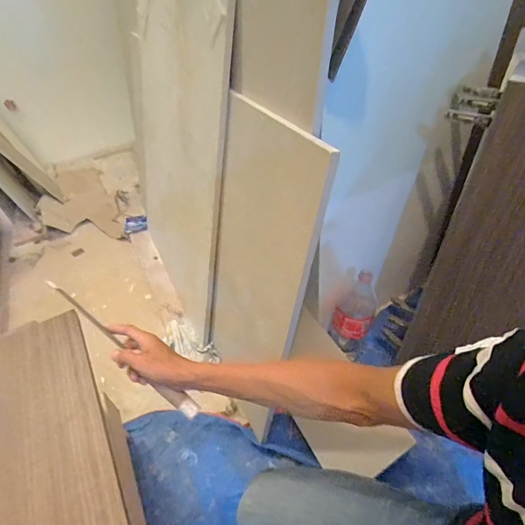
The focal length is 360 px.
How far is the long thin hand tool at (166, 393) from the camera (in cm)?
56.5
